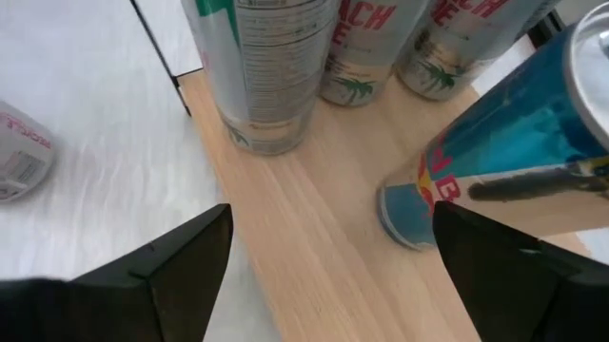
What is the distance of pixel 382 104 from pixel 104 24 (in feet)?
0.826

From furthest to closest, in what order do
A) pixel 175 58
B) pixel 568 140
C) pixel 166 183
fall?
pixel 175 58, pixel 166 183, pixel 568 140

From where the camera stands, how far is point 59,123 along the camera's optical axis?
9.38 inches

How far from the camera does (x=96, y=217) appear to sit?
0.219 m

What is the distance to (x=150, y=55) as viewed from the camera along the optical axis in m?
0.266

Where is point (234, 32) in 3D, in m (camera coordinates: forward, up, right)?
(0.094, 0.042, -0.021)

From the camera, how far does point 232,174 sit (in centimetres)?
19.2

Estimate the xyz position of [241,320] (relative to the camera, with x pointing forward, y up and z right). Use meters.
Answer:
(0.207, -0.101, -0.041)

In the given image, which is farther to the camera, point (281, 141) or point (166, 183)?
point (166, 183)

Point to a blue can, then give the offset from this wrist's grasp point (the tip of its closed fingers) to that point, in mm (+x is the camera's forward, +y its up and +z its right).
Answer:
(495, 156), offset (-7, 23, 53)

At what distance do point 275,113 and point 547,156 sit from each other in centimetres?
10.3

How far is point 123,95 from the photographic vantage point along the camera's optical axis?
251mm

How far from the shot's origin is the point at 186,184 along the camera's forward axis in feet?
0.763

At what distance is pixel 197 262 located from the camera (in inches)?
3.02

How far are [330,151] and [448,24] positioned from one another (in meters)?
0.097

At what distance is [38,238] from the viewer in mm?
210

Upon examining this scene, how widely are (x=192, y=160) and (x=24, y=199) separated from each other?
118 mm

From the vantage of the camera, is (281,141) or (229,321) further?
(229,321)
